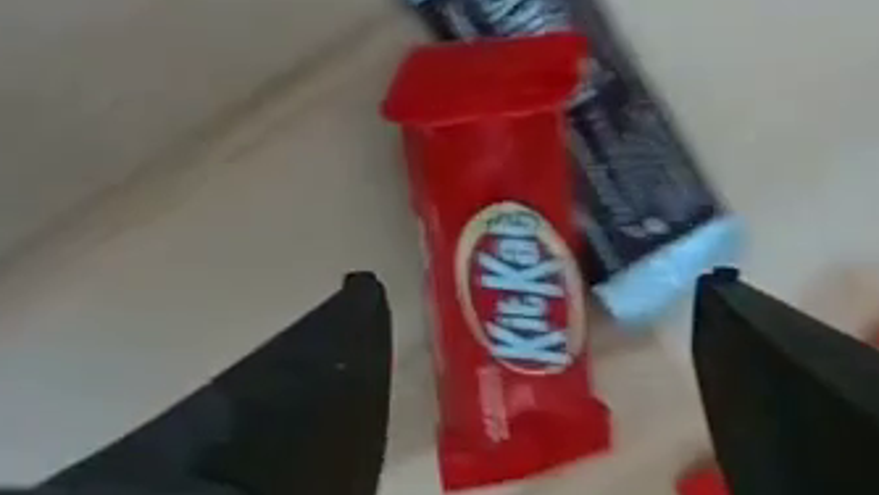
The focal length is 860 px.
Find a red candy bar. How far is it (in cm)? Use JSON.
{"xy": [480, 90], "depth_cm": 15.2}
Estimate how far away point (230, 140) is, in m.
0.16
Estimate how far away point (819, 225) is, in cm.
18.9
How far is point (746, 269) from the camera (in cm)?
18.6
